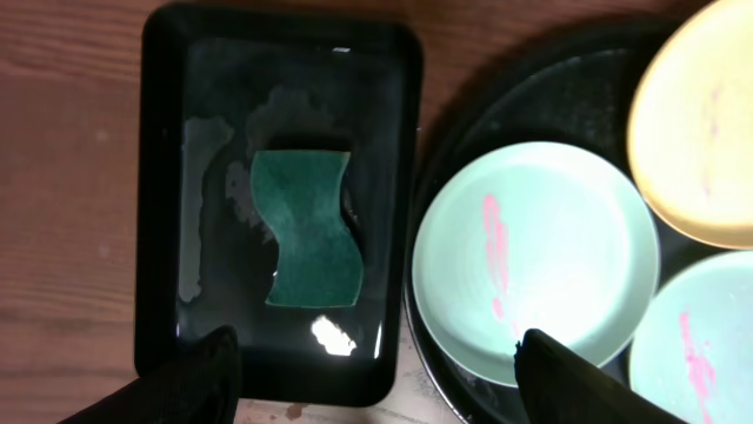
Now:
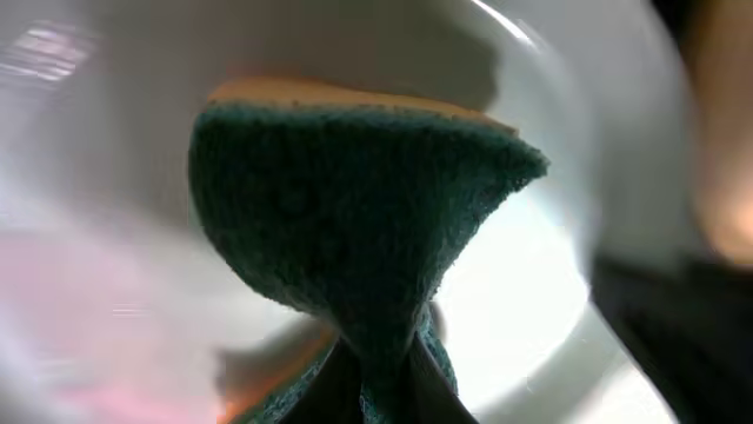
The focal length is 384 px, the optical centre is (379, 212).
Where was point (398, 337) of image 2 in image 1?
moved
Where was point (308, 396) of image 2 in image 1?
on the gripper
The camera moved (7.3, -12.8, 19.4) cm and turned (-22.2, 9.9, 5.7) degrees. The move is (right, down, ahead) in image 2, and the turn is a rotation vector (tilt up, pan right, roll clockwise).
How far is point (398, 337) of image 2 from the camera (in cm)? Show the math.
Same point in image 1: it moved, so can't triangulate
Depth by eye ~ 7.8 cm
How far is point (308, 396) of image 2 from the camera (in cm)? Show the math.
Same point in image 1: it moves with the camera, so can't triangulate
Depth by eye ~ 6.2 cm
